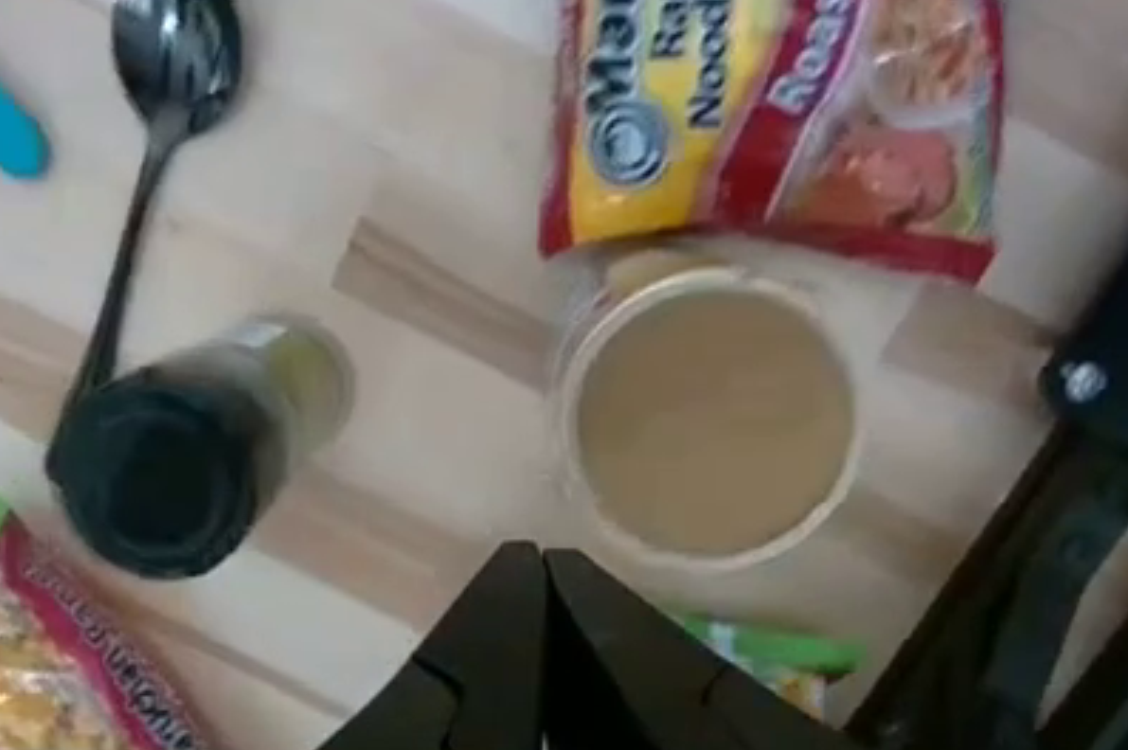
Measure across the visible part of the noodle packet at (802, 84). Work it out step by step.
Physical size: about 11.1 cm
Endpoints: (561, 70), (1004, 97)
Apparent size = sqrt((1004 - 561)^2 + (97 - 70)^2) = 444 px
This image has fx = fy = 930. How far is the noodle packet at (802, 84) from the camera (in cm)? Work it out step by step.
Depth = focal length * physical size / apparent size = 930 * 11.1 / 444 = 23.2 cm
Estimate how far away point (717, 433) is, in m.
0.18
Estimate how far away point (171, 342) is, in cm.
29.1
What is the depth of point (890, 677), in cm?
29.3
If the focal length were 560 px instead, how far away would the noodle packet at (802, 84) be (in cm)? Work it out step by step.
Depth = focal length * physical size / apparent size = 560 * 11.1 / 444 = 14.0 cm
